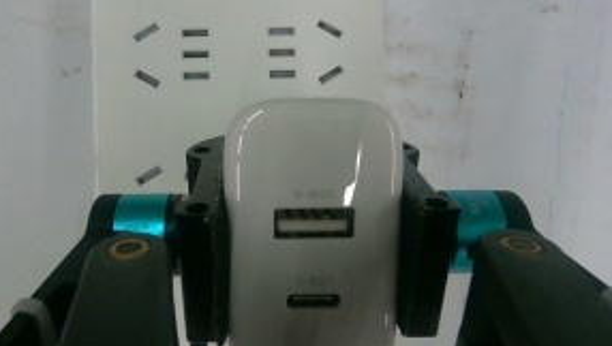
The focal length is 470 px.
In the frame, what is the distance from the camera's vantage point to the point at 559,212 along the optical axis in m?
0.178

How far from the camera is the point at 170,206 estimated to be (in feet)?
0.299

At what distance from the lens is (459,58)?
0.580 ft

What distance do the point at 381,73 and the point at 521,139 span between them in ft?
0.224

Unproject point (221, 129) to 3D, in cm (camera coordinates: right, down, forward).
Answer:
(-2.5, -1.3, 13.5)

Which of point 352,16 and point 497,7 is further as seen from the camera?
point 497,7

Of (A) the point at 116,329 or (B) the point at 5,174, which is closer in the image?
(A) the point at 116,329

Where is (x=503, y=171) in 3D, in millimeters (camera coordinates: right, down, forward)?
(71, 0, 176)

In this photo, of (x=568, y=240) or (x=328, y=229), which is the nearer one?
(x=328, y=229)

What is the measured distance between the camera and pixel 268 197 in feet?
0.297

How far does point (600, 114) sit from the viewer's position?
0.597 feet

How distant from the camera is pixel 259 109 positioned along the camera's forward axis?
0.091 metres

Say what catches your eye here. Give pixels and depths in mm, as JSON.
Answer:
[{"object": "white charger", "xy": [313, 242], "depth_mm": 92}]

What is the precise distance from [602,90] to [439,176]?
68 millimetres

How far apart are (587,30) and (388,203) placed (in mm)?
138

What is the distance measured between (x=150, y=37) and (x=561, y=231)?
0.516ft

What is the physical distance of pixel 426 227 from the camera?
8.6cm

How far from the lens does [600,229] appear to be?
17.9 centimetres
